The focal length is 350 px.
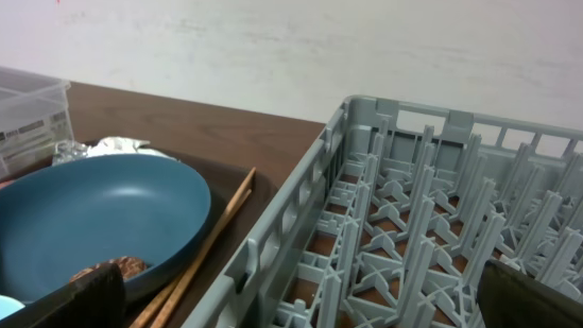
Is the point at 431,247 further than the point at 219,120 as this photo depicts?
No

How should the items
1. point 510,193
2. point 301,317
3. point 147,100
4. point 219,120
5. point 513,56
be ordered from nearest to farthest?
point 301,317
point 510,193
point 513,56
point 219,120
point 147,100

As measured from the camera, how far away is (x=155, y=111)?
0.64m

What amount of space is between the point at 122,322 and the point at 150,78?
69.3cm

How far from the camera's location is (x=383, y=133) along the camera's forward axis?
18.35 inches

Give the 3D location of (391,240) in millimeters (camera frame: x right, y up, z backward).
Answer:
(97, -74, -329)

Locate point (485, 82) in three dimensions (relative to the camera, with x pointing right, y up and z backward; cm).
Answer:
(30.1, 12.6, -52.0)

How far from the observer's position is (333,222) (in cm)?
35.2

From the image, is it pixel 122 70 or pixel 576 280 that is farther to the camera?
pixel 122 70

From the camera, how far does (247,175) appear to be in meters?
0.45

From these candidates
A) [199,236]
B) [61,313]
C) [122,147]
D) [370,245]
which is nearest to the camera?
[61,313]

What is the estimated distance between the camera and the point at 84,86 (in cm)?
73.8

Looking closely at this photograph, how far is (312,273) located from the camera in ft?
1.01

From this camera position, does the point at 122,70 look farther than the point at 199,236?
Yes

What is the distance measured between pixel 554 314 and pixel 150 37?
0.73 meters

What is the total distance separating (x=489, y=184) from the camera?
29.7 cm

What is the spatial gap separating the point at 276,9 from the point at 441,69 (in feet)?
0.93

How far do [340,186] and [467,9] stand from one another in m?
0.32

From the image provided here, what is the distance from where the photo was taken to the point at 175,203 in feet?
1.23

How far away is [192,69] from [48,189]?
37.5cm

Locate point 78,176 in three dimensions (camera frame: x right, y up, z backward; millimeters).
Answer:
(-229, -14, -376)

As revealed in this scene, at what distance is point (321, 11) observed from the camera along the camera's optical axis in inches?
21.61

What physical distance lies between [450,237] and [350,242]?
16.0 centimetres
